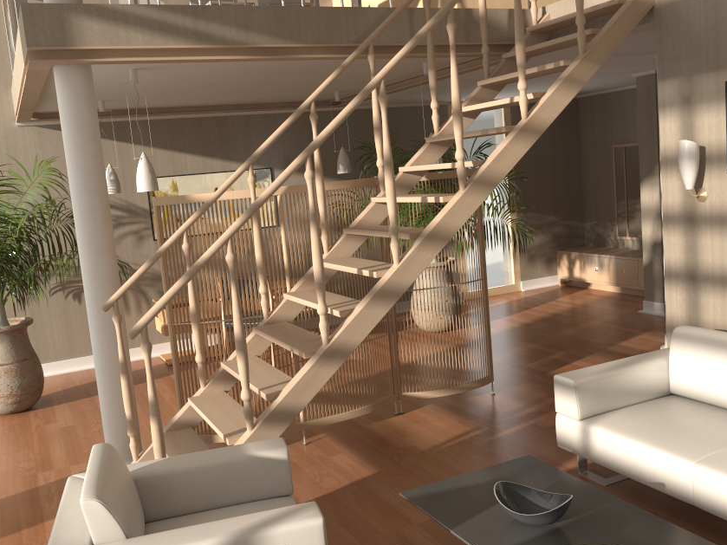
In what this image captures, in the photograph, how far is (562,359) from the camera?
6.37 meters

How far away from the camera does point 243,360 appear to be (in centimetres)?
354

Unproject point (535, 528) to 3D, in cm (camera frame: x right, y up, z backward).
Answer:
(65, -97, -290)

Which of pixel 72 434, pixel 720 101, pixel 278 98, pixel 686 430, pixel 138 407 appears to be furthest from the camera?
pixel 278 98

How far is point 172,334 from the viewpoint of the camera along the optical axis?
187 inches

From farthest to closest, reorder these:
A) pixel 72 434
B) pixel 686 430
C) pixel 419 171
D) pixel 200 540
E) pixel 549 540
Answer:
pixel 72 434 > pixel 419 171 > pixel 686 430 > pixel 549 540 > pixel 200 540

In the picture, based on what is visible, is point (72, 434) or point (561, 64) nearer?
point (561, 64)

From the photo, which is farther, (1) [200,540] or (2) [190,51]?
(2) [190,51]

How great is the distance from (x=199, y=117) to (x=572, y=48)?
13.2 feet

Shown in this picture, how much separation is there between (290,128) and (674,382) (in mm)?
5365

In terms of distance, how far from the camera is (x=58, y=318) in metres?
7.46

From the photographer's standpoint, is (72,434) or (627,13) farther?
(72,434)

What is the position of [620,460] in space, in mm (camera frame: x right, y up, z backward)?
(1195, -873, -3550)

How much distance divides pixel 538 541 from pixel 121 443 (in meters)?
2.67

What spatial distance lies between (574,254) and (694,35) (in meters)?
5.48

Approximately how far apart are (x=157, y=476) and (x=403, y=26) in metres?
3.20

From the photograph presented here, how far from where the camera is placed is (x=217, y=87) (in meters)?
6.44

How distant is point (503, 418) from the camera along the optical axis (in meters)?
5.04

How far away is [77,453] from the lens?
5134 mm

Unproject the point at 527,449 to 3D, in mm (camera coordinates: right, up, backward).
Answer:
(959, -1035, -4486)

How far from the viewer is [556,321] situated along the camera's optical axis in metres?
7.83

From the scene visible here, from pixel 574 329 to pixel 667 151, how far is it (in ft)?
10.4

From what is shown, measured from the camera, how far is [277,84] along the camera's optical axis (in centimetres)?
656
